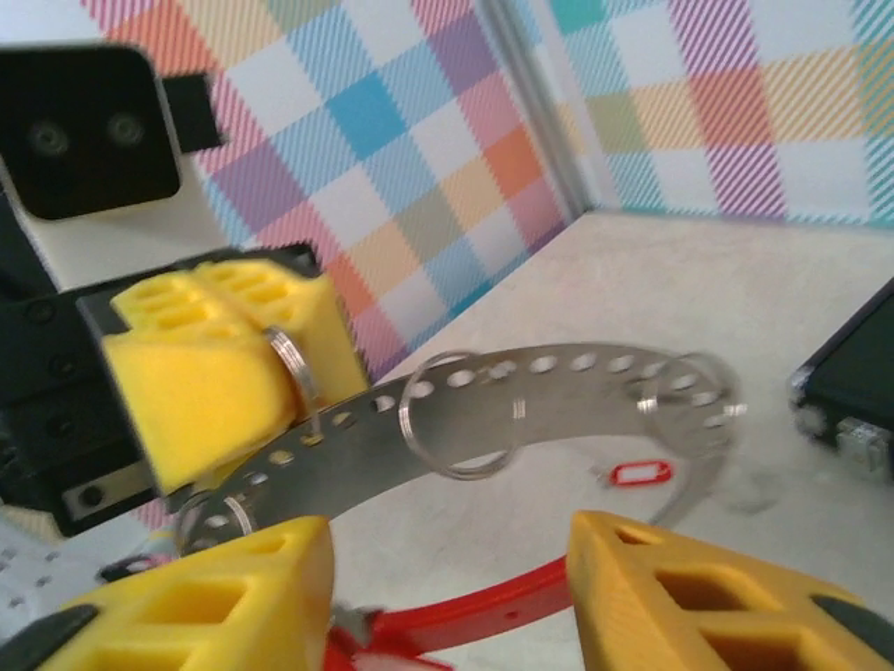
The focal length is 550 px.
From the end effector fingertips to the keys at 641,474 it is 15.3 in.
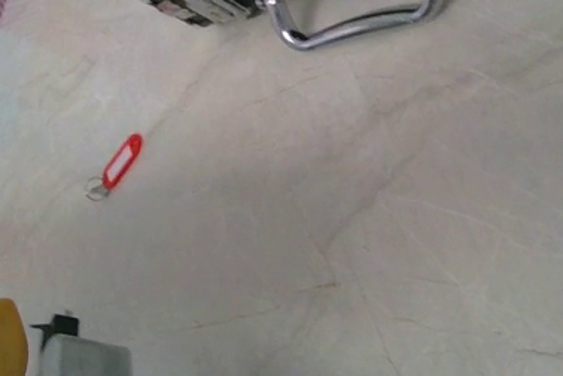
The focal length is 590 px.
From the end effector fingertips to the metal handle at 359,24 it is 8.7 in.
